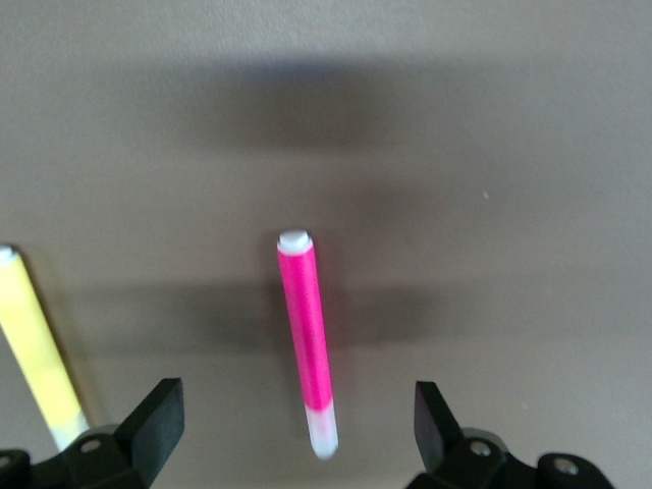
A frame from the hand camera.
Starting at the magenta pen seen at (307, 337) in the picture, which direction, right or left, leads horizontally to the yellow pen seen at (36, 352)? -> Left.
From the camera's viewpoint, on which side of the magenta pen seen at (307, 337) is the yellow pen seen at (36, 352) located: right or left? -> Left.
